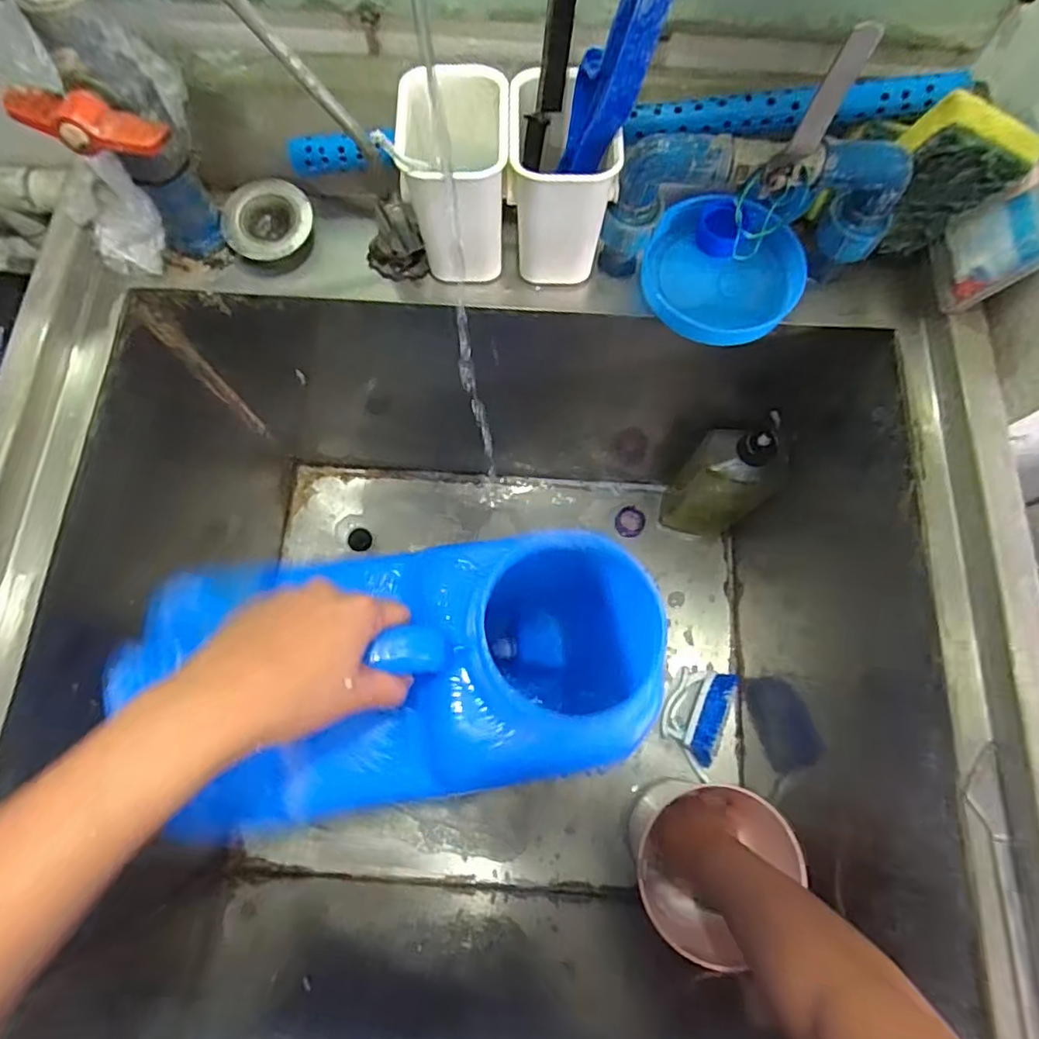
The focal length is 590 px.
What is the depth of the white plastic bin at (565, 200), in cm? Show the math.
Endpoints: (538, 67), (534, 285)
Actual span ~ 15.7 cm
Span in pixels = sqrt((538 - 534)**2 + (285 - 67)**2) = 218 px
Distance = focal length * actual span / span in pixels = 590 * 15.7 / 218 = 42.5 cm
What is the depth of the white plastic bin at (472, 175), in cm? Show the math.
Endpoints: (450, 64), (450, 283)
Actual span ~ 15.6 cm
Span in pixels = 283 - 64 = 219 px
Distance = focal length * actual span / span in pixels = 590 * 15.6 / 219 = 42.0 cm
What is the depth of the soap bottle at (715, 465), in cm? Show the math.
Endpoints: (663, 526), (779, 412)
Actual span ~ 18.6 cm
Span in pixels = sqrt((779 - 663)**2 + (526 - 412)**2) = 163 px
Distance = focal length * actual span / span in pixels = 590 * 18.6 / 163 = 67.3 cm
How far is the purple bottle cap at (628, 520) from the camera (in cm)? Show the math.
Endpoints: (630, 505), (630, 538)
Actual span ~ 4.6 cm
Span in pixels = 538 - 505 = 33 px
Distance = focal length * actual span / span in pixels = 590 * 4.6 / 33 = 82.2 cm
